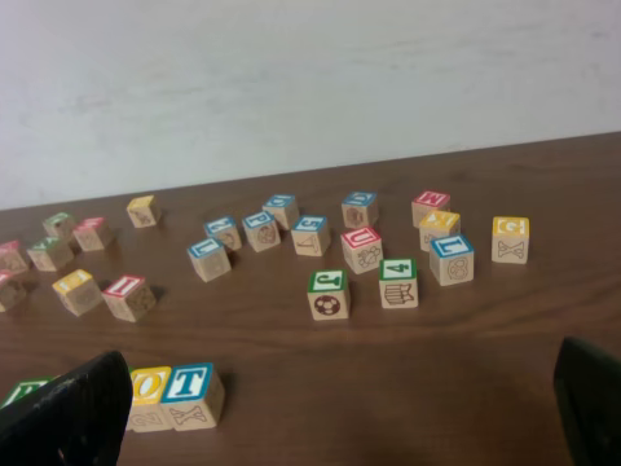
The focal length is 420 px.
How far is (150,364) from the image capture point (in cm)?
34.8

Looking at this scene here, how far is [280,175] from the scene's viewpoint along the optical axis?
0.628 m

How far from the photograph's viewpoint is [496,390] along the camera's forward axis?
0.266 metres

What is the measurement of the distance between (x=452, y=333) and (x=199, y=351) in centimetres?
20.3

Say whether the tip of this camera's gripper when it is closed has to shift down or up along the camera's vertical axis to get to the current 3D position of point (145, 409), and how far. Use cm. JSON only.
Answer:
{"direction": "down", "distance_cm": 8.0}

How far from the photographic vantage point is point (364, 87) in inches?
21.84

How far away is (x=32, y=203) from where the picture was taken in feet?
2.315

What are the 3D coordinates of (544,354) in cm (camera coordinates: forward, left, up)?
(28.1, -16.2, -8.4)

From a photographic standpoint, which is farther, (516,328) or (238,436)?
(516,328)

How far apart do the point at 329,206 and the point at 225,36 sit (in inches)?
10.05

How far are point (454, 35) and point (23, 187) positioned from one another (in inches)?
26.96

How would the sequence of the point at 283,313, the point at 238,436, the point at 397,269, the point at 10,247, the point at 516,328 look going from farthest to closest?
the point at 10,247 → the point at 283,313 → the point at 397,269 → the point at 516,328 → the point at 238,436

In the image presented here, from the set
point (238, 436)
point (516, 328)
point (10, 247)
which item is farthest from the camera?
point (10, 247)

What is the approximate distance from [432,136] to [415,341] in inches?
14.03

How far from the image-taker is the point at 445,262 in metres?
0.345

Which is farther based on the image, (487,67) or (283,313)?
(487,67)

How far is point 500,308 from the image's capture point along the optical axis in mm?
325

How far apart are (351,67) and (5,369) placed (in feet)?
1.610

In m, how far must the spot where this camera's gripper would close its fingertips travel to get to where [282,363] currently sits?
0.238

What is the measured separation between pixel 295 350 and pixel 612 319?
9.33 inches

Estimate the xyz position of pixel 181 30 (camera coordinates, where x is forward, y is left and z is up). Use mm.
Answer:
(541, 163, 259)

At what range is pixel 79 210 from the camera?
2.152 ft

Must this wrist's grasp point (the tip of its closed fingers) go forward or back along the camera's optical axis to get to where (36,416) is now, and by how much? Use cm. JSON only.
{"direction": "back", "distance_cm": 2.5}

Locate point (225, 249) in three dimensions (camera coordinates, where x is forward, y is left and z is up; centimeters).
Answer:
(46.7, 9.2, -1.8)

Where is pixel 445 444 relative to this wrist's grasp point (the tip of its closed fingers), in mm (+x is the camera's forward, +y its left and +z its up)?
(148, -75, -91)

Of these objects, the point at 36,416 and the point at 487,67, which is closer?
the point at 36,416

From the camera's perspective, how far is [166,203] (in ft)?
2.035
